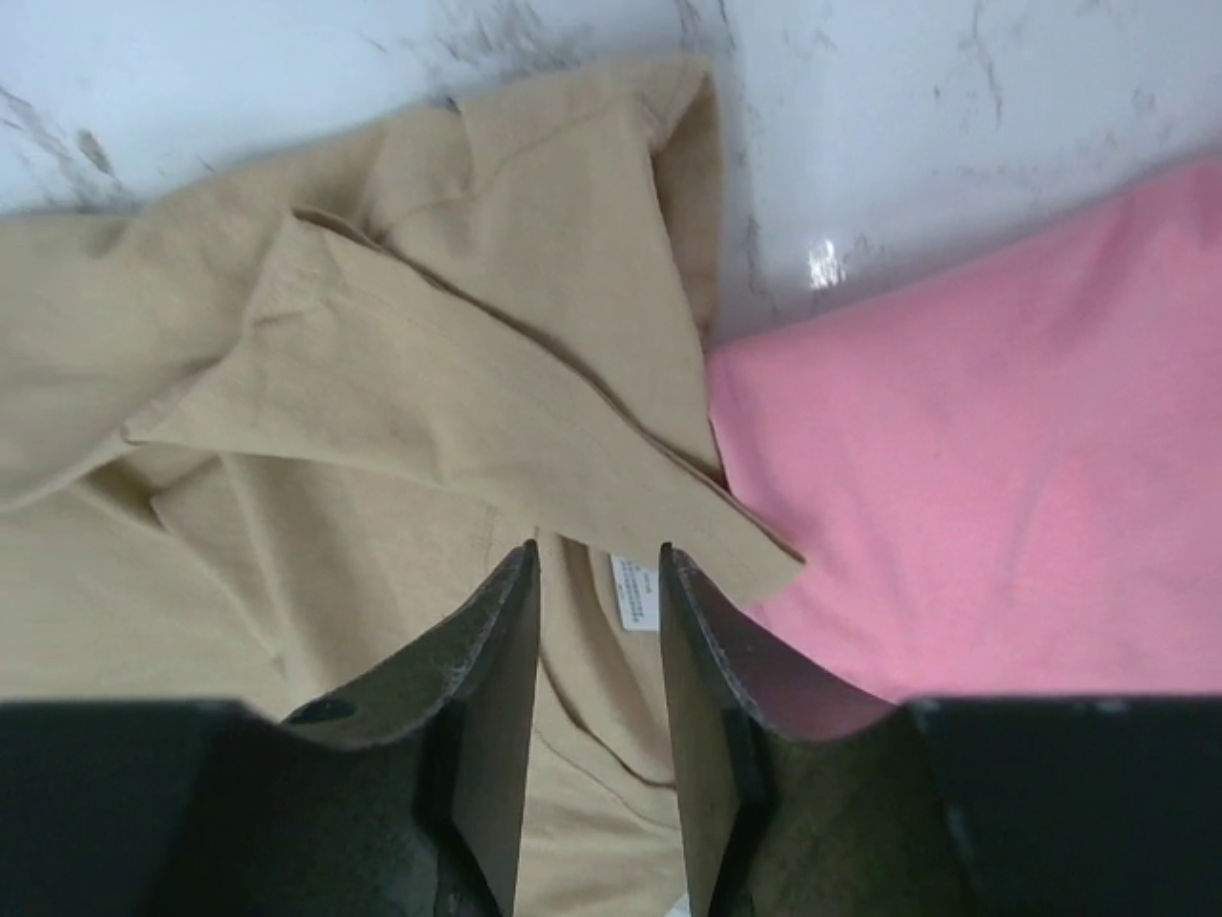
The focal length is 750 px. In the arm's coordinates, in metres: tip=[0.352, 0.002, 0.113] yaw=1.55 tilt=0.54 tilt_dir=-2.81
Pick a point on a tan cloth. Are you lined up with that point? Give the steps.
Tan cloth: pixel (287, 421)
Where the gripper would land: (649, 444)
Offset right in the image ≈ -0.119 m
Offset up in the image ≈ -0.001 m
Image right, in the arm's axes = (cos(yaw), sin(yaw)) = (cos(1.55), sin(1.55)) = (0.021, 1.000)
Image up, in the arm's axes = (-sin(yaw), cos(yaw)) = (-1.000, 0.021)
Move = offset right × image right + offset up × image up = -0.119 × (0.021, 1.000) + (-0.001) × (-1.000, 0.021) = (-0.001, -0.119) m
Goal = tip + move = (0.352, 0.002) + (-0.001, -0.119) = (0.351, -0.117) m
Distance to move = √((-0.001)² + (-0.119)²) = 0.119 m
Lined up (within 0.02 m)? 0.119 ≥ 0.02, so no
